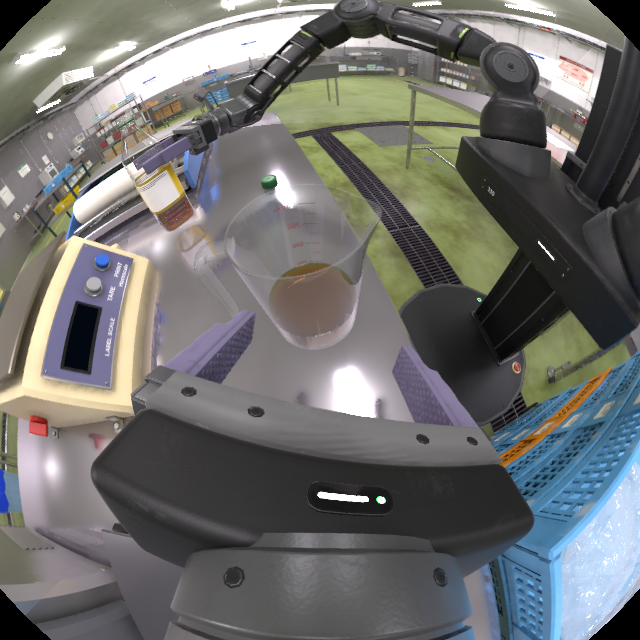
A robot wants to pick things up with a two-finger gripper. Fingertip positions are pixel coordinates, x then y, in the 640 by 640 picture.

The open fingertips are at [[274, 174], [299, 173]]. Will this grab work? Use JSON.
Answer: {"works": false, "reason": "misses"}

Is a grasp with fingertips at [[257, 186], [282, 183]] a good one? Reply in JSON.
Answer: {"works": true}

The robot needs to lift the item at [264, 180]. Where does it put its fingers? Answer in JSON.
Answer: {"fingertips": [[256, 188], [282, 180]]}

